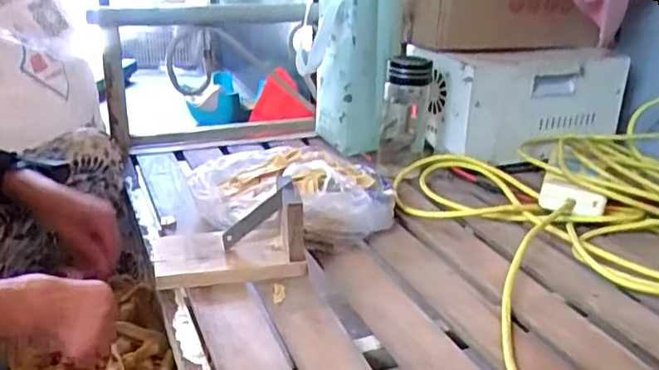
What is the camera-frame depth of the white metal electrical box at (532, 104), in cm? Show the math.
Edges: (407, 54), (628, 57)
True size parallel to the image plane ≈ 36.4 cm
Size in the image = √((628 − 407)² + (57 − 54)²) = 221 px
Focal length ≈ 620 px
Depth = focal length × true size / size in the image = 620 × 36.4 / 221 = 102.1 cm
